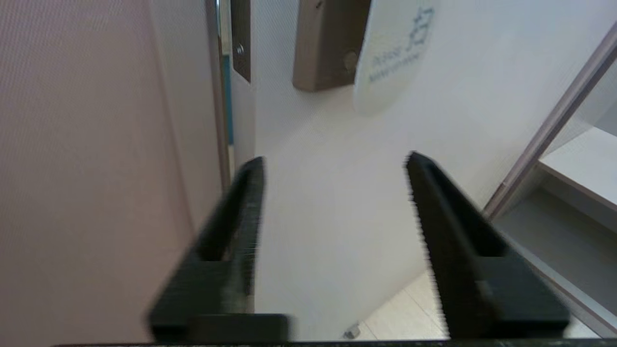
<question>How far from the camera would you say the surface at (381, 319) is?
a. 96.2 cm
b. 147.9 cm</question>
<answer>a. 96.2 cm</answer>
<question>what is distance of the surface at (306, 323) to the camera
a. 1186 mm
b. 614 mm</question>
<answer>b. 614 mm</answer>
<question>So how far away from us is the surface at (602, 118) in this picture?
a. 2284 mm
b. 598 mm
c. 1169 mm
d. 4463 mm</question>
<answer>c. 1169 mm</answer>
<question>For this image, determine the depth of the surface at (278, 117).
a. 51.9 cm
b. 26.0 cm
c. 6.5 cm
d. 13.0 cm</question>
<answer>b. 26.0 cm</answer>
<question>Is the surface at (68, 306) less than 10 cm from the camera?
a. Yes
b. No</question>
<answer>b. No</answer>
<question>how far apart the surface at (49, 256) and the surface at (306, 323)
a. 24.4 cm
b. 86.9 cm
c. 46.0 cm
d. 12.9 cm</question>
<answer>c. 46.0 cm</answer>
